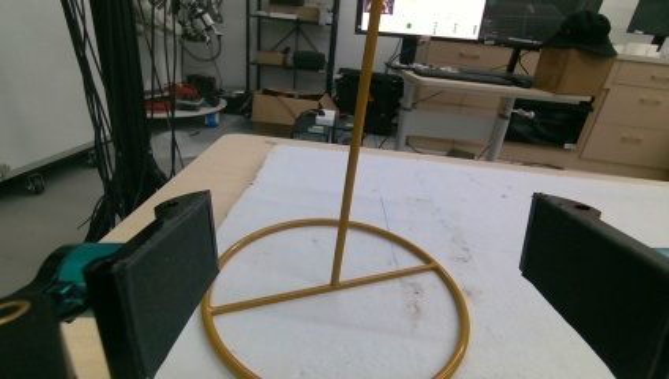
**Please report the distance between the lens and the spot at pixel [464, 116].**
approx. 229 cm

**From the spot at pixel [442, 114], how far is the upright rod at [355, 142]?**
approx. 227 cm

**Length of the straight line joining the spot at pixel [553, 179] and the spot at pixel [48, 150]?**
approx. 226 cm

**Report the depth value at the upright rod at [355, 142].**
approx. 18 cm

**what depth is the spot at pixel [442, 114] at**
approx. 228 cm

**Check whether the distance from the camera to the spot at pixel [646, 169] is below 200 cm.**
no

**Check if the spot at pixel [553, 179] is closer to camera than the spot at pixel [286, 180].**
no

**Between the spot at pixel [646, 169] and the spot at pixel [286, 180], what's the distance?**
approx. 342 cm

